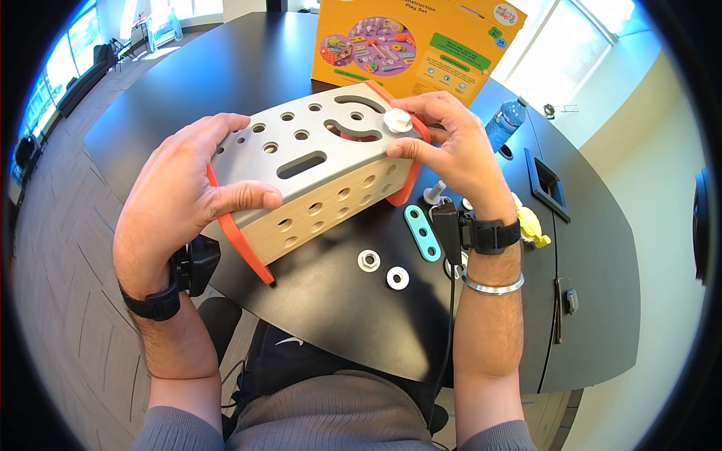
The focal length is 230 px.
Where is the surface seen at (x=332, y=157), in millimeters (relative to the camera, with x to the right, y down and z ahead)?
(-25, -67, 214)

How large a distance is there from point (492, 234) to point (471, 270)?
0.202ft

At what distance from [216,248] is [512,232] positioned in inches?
11.16

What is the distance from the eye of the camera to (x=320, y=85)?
19.64 inches

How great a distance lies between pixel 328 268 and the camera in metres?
0.329

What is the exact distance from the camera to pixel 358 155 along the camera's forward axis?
221 millimetres

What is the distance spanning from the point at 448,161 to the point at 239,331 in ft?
3.438

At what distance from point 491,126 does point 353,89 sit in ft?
1.250

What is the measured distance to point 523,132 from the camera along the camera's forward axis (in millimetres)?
646

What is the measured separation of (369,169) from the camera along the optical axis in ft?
0.797

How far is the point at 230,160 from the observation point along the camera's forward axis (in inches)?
7.60

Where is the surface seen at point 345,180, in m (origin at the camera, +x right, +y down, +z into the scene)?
(-0.013, -0.047, 0.232)

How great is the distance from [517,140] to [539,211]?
0.285 metres

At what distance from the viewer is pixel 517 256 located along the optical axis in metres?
0.204

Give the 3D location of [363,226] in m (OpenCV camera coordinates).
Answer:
(0.009, -0.001, 0.416)

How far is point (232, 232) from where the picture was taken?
0.171 metres

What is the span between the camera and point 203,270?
0.581 ft

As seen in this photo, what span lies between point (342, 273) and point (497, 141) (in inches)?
18.73
